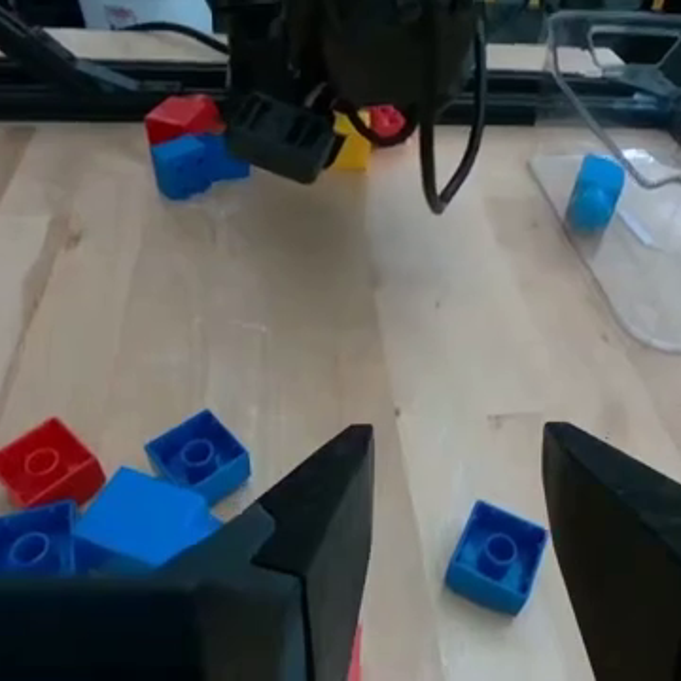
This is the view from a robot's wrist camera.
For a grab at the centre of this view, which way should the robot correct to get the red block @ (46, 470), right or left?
left

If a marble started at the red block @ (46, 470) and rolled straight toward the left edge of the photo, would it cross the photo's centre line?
no

